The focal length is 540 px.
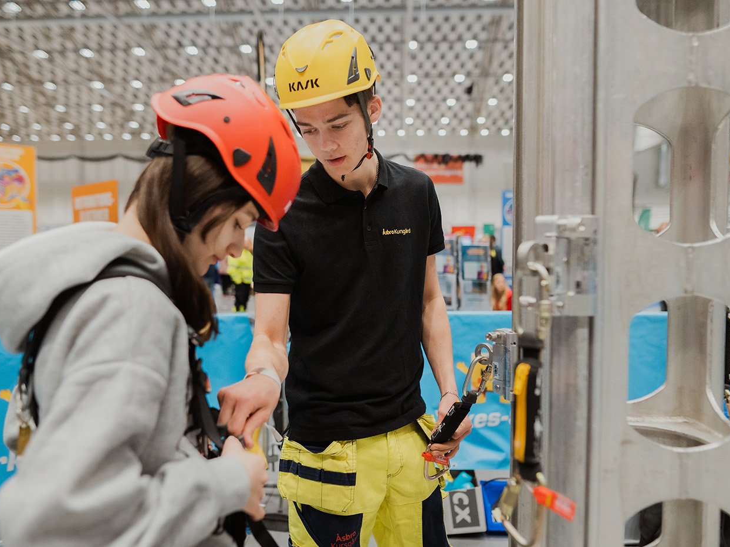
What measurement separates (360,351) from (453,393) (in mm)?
319

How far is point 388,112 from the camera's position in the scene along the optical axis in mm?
13618

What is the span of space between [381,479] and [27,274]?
108 cm

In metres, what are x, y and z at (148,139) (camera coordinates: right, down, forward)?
(-6.78, -4.19, 16.77)

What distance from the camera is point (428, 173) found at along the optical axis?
16783 mm

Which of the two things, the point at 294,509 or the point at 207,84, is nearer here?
the point at 207,84

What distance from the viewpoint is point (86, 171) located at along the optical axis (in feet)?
57.2

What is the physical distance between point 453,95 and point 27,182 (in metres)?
9.41

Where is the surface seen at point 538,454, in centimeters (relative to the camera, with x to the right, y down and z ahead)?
(27, 28, 83)

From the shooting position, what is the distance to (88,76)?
448 inches

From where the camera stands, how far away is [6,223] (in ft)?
18.2

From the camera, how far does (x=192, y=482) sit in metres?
0.79

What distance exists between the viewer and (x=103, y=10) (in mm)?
8542

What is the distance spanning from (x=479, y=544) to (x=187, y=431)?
284 cm

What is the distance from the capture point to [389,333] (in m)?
1.57

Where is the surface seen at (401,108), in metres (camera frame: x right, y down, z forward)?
(0.90, -4.12, 13.34)

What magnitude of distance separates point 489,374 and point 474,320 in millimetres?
2434

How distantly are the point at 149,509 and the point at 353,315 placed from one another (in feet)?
2.79

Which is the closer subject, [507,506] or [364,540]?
[507,506]

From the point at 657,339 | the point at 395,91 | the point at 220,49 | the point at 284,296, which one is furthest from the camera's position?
the point at 395,91

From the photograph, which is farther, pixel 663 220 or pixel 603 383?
pixel 663 220

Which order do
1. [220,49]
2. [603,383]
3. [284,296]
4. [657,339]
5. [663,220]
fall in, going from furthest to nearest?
[663,220]
[220,49]
[657,339]
[284,296]
[603,383]

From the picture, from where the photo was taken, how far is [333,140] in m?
1.51
